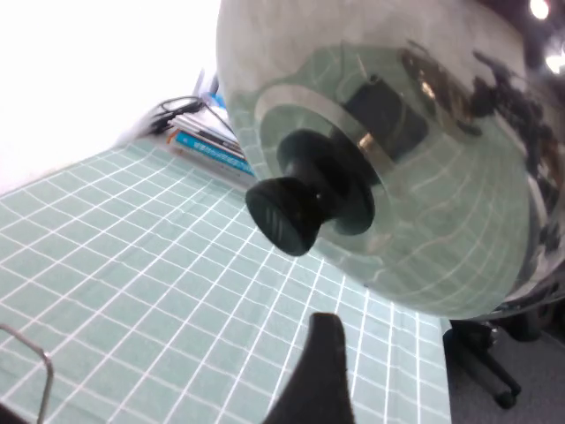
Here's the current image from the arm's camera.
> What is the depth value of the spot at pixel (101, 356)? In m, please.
About 0.50 metres from the camera.
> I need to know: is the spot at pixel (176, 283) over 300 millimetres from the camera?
yes
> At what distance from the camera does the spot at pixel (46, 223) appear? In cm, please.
Around 65 centimetres.
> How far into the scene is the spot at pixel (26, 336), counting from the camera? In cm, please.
That's 48 centimetres.
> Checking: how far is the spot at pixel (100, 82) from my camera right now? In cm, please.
Roughly 78 centimetres from the viewpoint.
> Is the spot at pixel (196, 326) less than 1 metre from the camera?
yes
